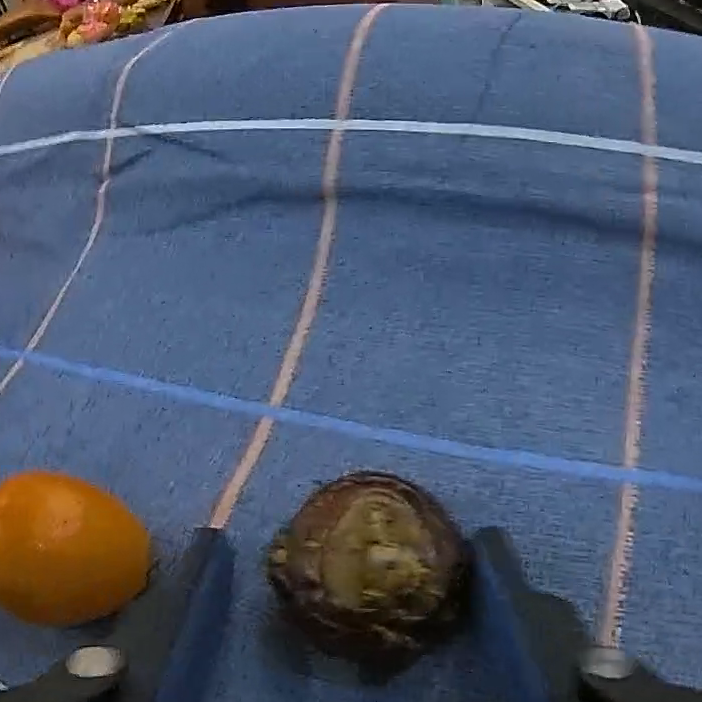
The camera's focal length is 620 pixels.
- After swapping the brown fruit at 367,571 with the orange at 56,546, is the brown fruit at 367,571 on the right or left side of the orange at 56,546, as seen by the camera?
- Left.
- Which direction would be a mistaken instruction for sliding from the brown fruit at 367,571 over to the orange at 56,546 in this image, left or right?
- Right.
